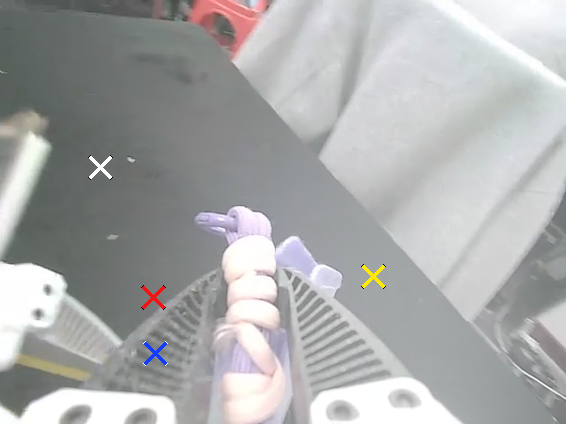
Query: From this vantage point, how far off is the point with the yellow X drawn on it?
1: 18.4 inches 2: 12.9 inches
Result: 1
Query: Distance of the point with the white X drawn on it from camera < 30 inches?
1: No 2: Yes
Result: 2
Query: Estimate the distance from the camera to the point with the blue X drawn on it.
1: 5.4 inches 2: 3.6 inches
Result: 2
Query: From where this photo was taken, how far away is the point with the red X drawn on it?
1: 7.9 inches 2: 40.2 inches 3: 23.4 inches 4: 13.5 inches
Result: 4
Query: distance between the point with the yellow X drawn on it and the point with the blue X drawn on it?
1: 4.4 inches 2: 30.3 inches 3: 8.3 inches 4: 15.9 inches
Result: 4
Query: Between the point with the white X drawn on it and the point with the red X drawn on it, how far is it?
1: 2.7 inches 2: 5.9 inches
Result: 2
